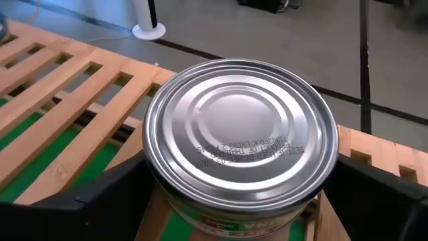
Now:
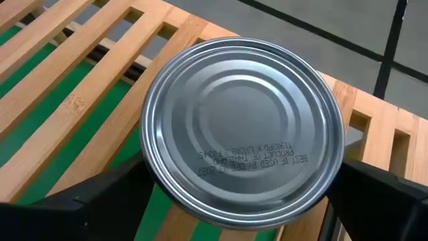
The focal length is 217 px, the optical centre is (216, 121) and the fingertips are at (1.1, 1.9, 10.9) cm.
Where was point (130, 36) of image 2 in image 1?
[120, 98]
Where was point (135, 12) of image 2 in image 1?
[125, 76]
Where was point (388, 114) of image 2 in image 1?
[387, 151]
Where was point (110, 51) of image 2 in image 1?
[98, 114]
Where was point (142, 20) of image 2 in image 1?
[132, 82]
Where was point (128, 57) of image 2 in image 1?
[117, 117]
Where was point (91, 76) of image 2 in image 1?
[78, 140]
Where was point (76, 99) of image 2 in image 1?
[59, 166]
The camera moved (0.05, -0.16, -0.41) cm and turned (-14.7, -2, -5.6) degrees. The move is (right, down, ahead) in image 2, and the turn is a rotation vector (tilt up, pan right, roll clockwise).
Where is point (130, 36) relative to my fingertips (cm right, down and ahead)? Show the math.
In image 1: (120, 98)
Lens distortion: small
Without the rotation = (120, 98) rotated by (14.7, 2, 5.6) degrees = (128, 30)
Disparity in y = 30 - 36 = -6 px, too small to triangulate
Estimated depth ≈ 12.1 cm
Right of the camera = (x - centre x) * depth / focal length = (130 - 216) * 12.1 / 217 = -4.8 cm
Down from the camera = (y - centre y) * depth / focal length = (36 - 121) * 12.1 / 217 = -4.7 cm
Offset = (right, down, depth) - fingertips = (-4.8, -4.7, 12.1) - (1.1, 1.9, 10.9) = (-5.9, -6.6, 1.2) cm
Between the fingers? no
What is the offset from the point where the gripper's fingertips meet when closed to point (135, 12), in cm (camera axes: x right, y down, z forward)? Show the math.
In image 1: (125, 76)
Lens distortion: small
Without the rotation = (125, 76) rotated by (14.7, 2, 5.6) degrees = (133, 5)
Disparity in y = 5 - 12 = -7 px, too small to triangulate
Estimated depth ≈ 13.2 cm
Right of the camera = (x - centre x) * depth / focal length = (135 - 216) * 13.2 / 217 = -4.9 cm
Down from the camera = (y - centre y) * depth / focal length = (12 - 121) * 13.2 / 217 = -6.6 cm
Offset = (right, down, depth) - fingertips = (-4.9, -6.6, 13.2) - (1.1, 1.9, 10.9) = (-6.0, -8.5, 2.3) cm
Between the fingers? no
